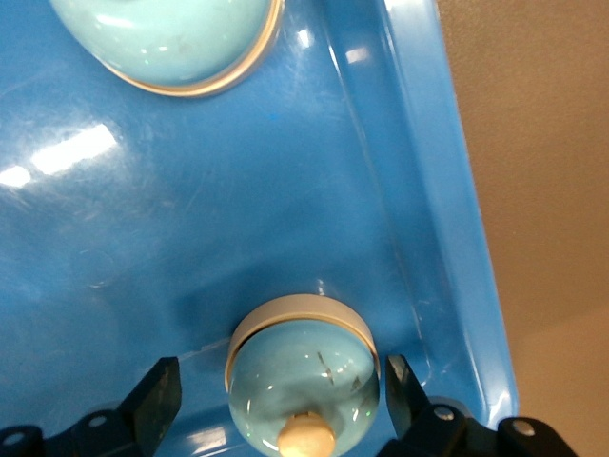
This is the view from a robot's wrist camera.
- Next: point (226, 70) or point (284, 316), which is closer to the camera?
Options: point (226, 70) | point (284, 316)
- point (226, 70)
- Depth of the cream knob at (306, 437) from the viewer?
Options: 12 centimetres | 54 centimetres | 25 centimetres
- 12 centimetres
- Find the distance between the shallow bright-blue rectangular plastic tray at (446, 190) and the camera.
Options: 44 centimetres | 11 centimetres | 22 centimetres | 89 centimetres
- 11 centimetres
